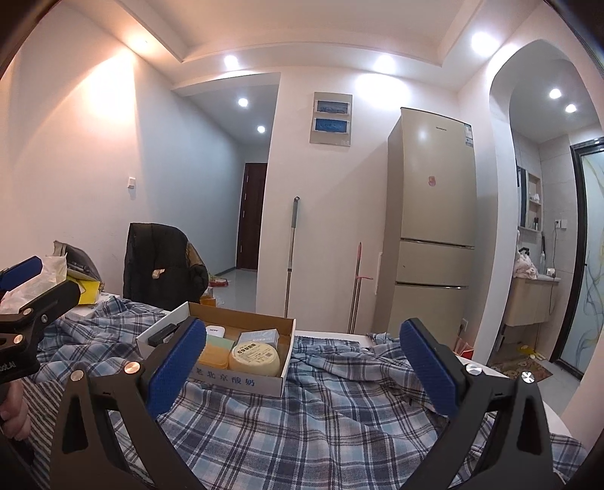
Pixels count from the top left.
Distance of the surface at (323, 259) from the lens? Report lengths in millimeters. 1749mm
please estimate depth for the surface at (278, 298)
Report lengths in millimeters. 1806mm
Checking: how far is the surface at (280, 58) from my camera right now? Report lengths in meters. 1.546m
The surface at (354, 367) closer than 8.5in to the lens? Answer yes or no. No
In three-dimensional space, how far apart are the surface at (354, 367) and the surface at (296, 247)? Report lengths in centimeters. 145.7cm
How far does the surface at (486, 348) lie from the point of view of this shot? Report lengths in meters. 1.234m
